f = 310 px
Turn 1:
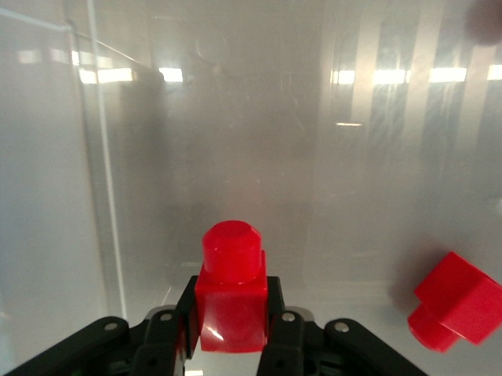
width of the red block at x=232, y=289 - 3 centimetres.
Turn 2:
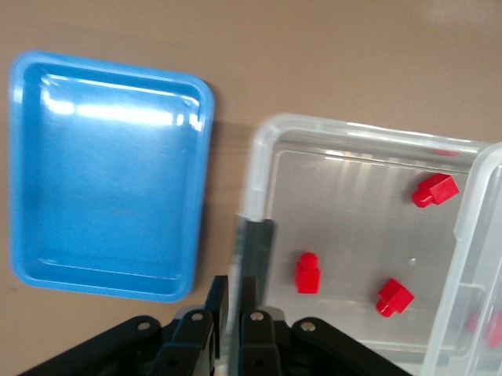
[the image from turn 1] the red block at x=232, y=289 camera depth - 13 centimetres.
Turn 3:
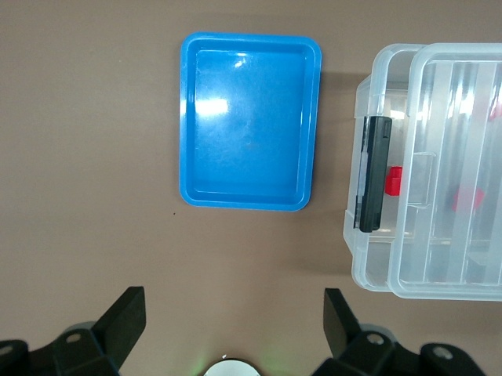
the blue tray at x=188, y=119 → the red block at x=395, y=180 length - 42 centimetres.
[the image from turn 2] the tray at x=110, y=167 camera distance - 44 centimetres.
